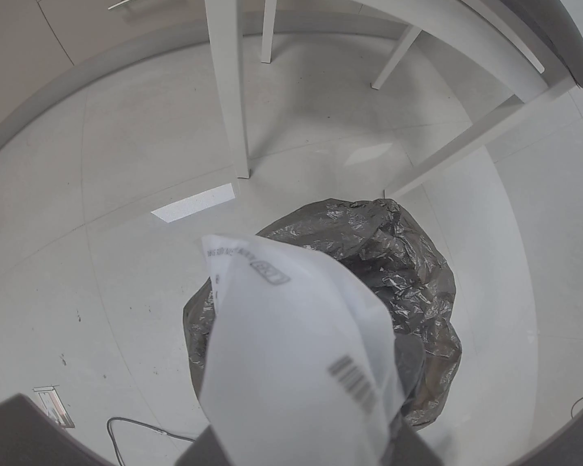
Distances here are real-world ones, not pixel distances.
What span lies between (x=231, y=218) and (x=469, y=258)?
2.138 feet

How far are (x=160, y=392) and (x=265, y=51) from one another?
829mm

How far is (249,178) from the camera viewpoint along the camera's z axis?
1.393 feet

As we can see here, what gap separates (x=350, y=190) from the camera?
1.494 ft

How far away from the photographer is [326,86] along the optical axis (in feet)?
1.652

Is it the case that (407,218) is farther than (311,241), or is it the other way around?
(407,218)

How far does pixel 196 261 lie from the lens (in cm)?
38.1

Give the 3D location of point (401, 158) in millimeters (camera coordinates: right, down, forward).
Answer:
(293, -201, 499)

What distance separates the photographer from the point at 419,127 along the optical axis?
536 millimetres

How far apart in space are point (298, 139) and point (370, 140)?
0.622 feet

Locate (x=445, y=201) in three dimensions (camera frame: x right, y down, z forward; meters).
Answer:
(0.433, -0.090, 0.502)

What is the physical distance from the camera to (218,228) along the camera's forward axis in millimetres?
399

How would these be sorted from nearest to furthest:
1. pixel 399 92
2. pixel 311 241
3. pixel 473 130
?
pixel 311 241 < pixel 473 130 < pixel 399 92

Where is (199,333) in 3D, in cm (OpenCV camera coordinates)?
(-6.7, 7.2, 13.7)

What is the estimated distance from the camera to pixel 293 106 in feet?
1.554

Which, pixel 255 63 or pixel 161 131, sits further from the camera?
pixel 255 63

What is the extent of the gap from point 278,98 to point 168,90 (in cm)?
28.9

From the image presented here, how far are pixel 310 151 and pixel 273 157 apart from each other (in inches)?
3.40

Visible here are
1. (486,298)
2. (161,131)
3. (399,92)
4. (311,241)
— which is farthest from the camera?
(399,92)

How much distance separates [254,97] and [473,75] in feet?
2.708

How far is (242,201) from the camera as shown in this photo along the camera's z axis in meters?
0.414

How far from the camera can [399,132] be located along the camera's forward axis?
0.516m
